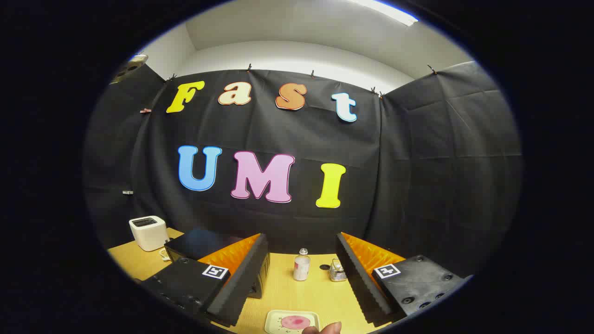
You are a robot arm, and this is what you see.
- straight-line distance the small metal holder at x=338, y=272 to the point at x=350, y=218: 501mm.
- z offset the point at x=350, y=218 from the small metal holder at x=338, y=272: 457mm.
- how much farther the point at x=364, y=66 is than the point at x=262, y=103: 175mm.
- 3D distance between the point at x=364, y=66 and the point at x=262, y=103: 1113mm.
